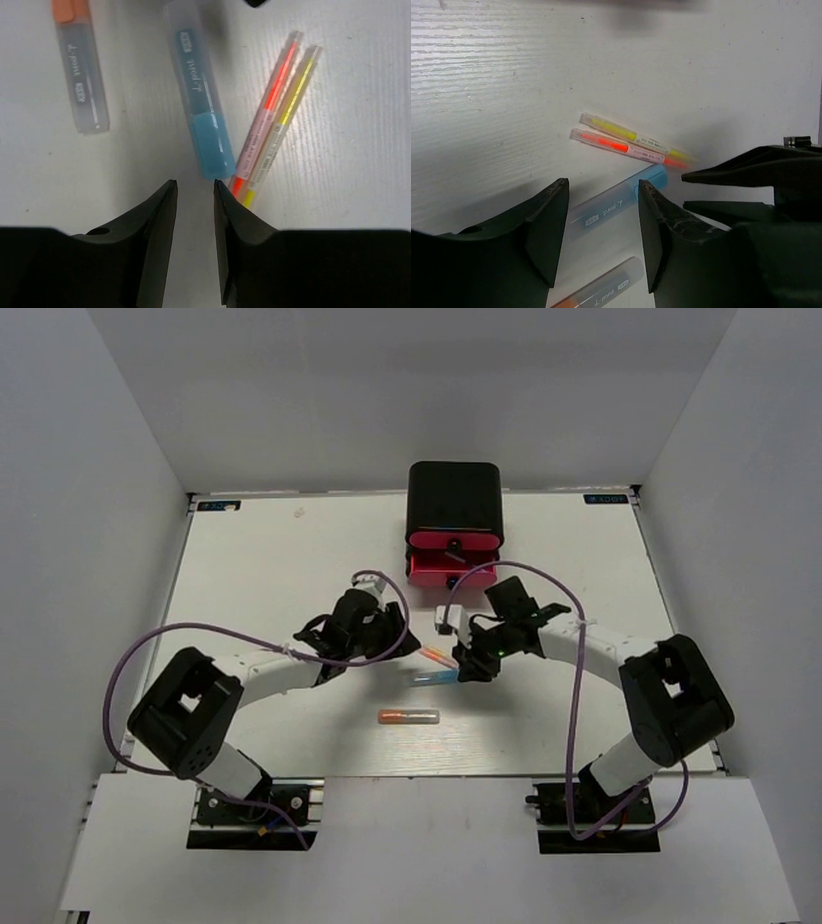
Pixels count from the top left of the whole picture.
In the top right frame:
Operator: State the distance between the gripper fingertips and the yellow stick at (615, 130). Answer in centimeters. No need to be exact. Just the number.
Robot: 8
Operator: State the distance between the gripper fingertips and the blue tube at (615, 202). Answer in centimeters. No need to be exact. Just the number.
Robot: 7
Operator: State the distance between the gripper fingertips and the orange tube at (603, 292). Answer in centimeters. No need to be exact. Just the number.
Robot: 13
